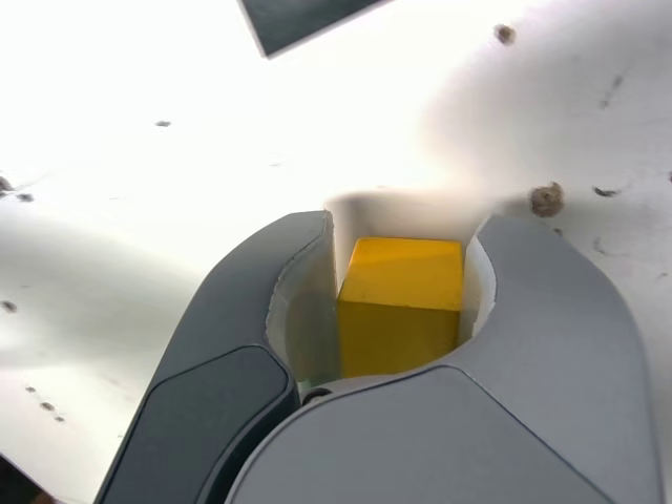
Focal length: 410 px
Need depth of the yellow cube from the camera. A rough figure will do. Say it as you would aloud. Twelve centimetres.
Estimate, in the real 3D scene, the distance from point (263, 35) to point (509, 20). A rough figure will do. Say it as you would aloud. Eight centimetres.
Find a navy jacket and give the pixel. Navy jacket not visible.
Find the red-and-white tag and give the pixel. Red-and-white tag not visible.
